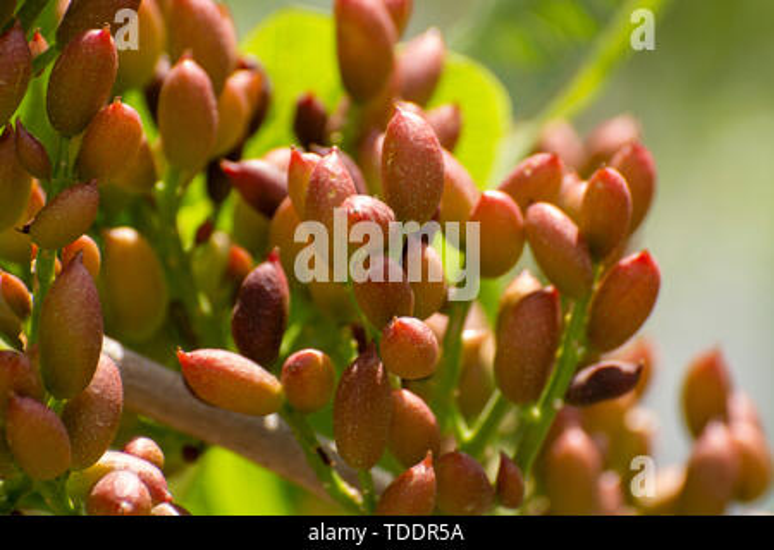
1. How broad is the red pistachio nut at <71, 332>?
0.3 inches
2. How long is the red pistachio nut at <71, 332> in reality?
0.8 inches
